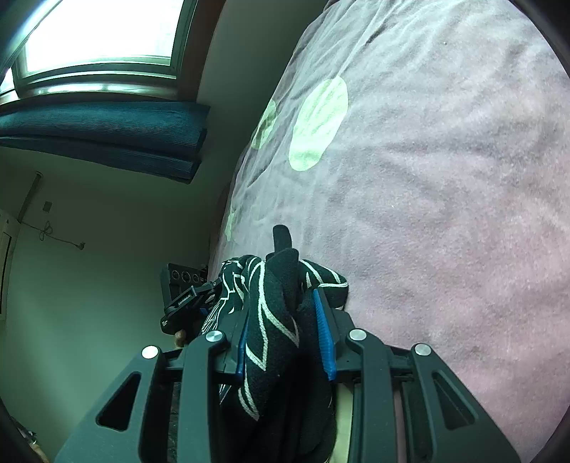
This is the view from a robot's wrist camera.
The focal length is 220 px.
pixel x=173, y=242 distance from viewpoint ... 119.4 centimeters
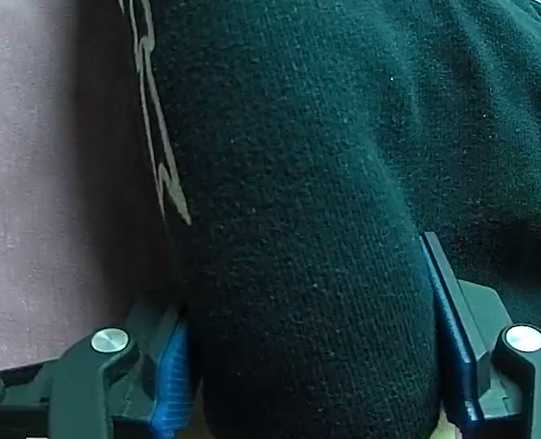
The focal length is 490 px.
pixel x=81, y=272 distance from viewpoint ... 12.0 centimeters
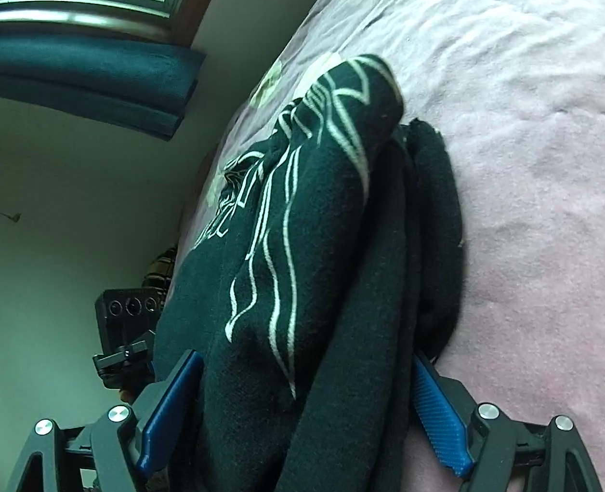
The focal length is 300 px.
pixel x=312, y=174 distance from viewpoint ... 8.8 centimeters
